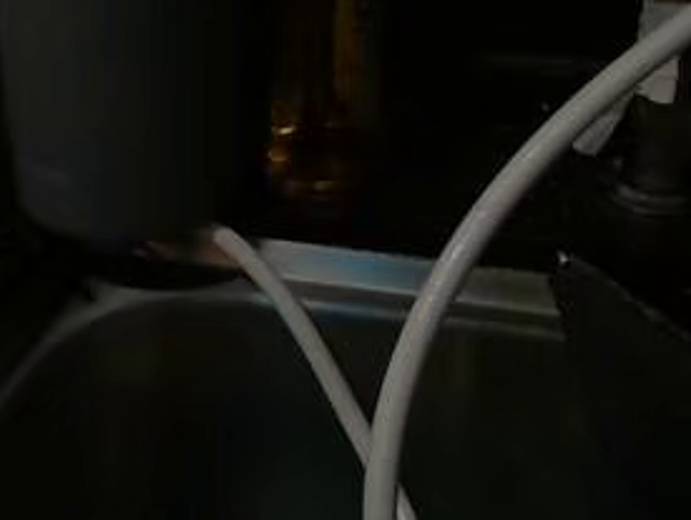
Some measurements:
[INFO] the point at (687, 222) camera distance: 47.8 centimeters
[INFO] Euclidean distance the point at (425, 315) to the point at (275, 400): 15.1 centimeters
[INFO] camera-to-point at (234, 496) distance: 49.8 centimeters
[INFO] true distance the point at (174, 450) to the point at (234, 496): 3.8 centimeters
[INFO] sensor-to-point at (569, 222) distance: 48.6 centimeters
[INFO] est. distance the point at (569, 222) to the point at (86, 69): 22.8 centimeters
